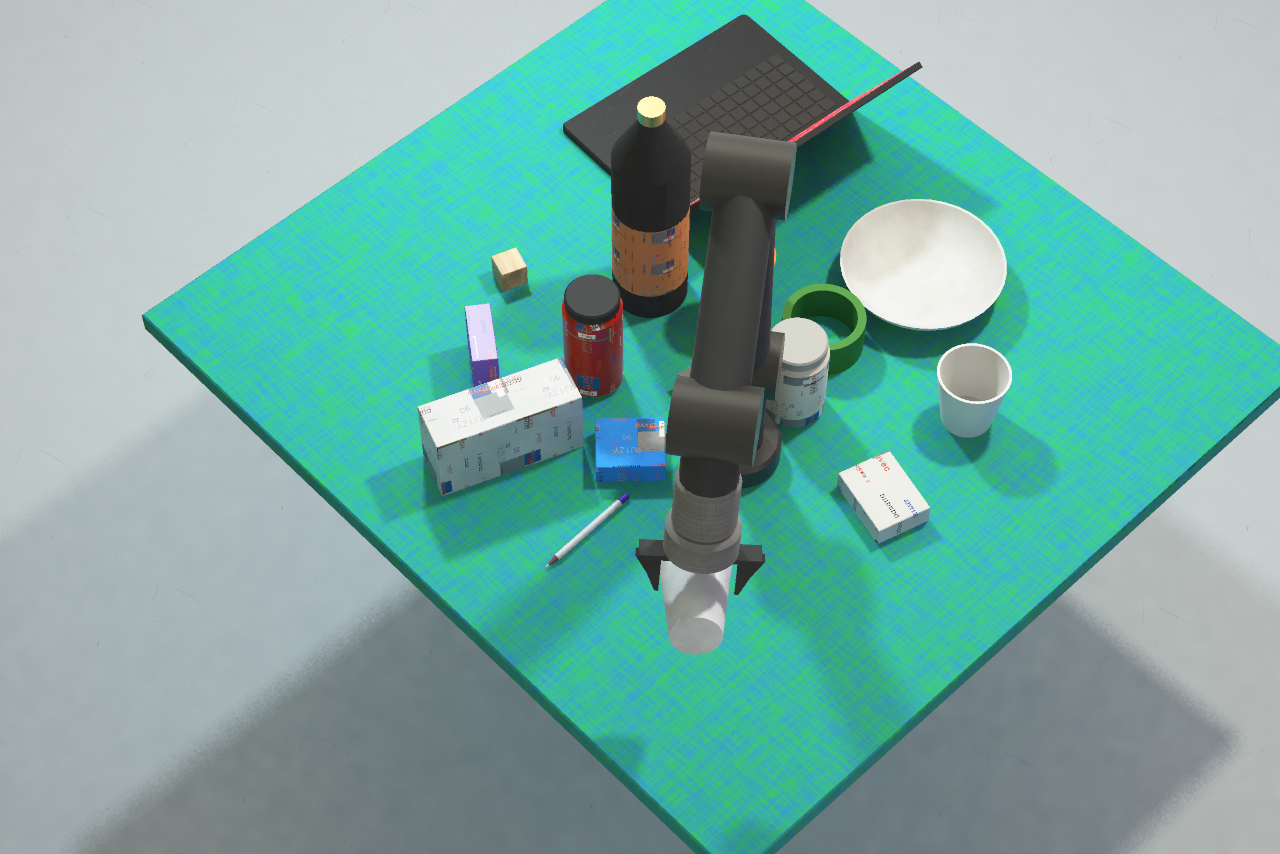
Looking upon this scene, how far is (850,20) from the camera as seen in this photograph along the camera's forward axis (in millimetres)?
3980

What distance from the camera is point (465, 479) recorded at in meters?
2.66

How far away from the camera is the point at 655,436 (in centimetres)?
268.1

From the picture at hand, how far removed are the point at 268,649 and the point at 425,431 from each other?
0.78 m

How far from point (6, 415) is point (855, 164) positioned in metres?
1.35

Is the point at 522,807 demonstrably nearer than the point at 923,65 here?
Yes

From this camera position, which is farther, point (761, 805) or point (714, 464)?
point (761, 805)

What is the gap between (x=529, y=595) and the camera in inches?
102.22

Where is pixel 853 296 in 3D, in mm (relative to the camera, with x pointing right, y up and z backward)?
(244, 149, -2770)

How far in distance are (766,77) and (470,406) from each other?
0.66m

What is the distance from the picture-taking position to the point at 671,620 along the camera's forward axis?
231.7cm

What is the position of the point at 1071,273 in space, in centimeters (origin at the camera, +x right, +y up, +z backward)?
(50.7, 18.1, -285.1)

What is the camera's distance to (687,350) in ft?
9.14

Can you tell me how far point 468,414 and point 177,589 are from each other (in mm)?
896

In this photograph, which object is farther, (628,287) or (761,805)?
(628,287)

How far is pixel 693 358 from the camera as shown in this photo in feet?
7.24

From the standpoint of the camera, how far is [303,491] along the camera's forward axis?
11.305ft
